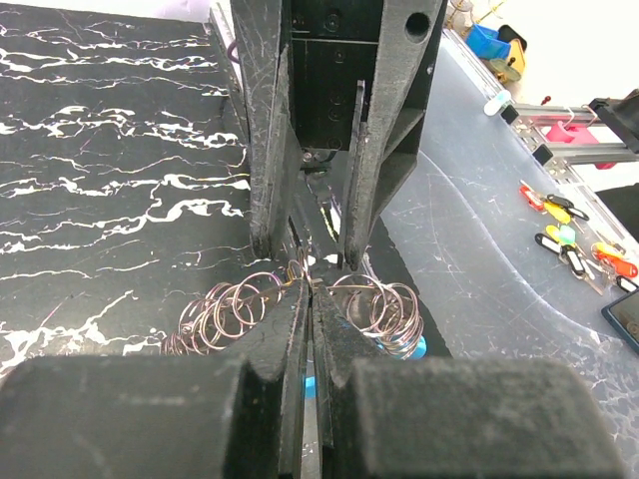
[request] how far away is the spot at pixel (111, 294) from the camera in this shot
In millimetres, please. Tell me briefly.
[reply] I'd estimate 342 mm.
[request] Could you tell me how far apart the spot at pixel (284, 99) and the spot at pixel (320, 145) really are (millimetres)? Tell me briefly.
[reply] The distance is about 58 mm.
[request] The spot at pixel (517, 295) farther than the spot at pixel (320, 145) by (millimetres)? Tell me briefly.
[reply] The spot at pixel (517, 295) is 307 mm farther back.
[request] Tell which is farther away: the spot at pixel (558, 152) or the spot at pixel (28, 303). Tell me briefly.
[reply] the spot at pixel (558, 152)
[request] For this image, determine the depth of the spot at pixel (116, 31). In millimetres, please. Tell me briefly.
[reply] I'd say 550 mm.
